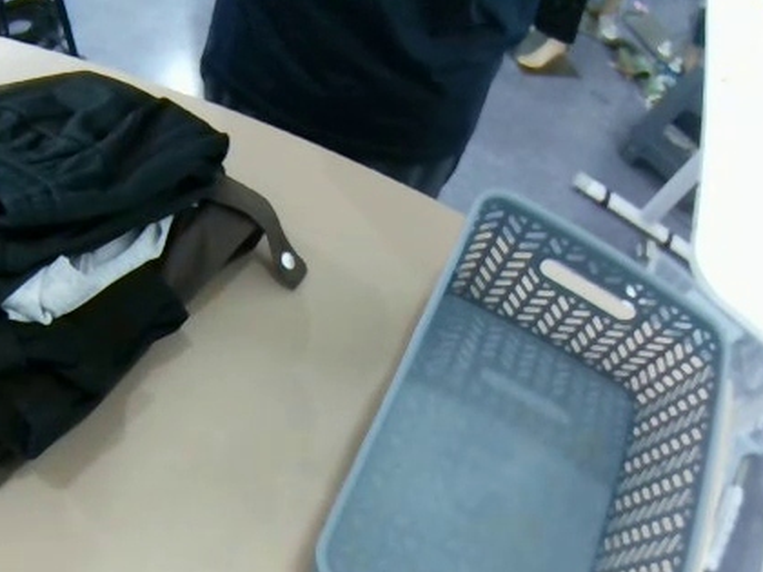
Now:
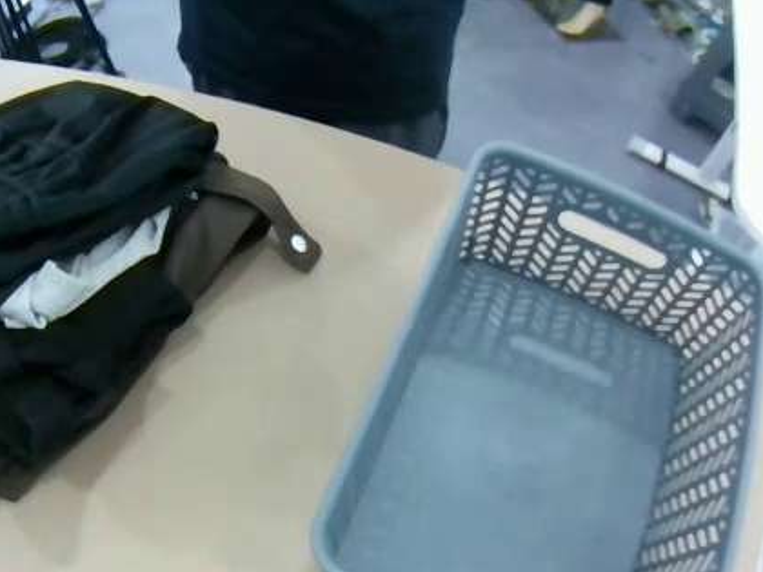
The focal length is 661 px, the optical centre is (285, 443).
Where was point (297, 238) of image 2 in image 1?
[286, 255]
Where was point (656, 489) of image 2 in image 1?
[606, 522]
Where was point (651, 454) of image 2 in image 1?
[602, 490]
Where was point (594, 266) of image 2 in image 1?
[566, 311]
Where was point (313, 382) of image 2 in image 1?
[294, 398]
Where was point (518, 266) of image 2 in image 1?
[493, 303]
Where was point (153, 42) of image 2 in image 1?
[118, 31]
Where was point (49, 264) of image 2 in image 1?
[62, 259]
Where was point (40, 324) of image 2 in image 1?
[46, 319]
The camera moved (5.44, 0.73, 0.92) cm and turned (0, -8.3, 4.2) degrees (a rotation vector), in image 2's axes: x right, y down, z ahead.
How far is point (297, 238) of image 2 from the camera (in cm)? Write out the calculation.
Match in image 1: (286, 255)
Lens distortion: small
Without the rotation = (286, 255) rotated by (0, 8.3, -4.2) degrees = (368, 250)
Disparity in x = 368 - 297 = 71 px
Pixels from centre = 368 - 285 = 83 px
Depth = (focal length * move right - pixels from centre * move ahead) / disparity = (661 * 5.44 - 83 * 0.92) / 71 = (3595.84 - 76.36) / 71 = 3519.48 / 71 = 49.6 cm
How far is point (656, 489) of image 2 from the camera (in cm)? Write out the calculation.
Match in image 1: (606, 522)
Lens distortion: too large to triangulate
Depth ~ 43.3 cm
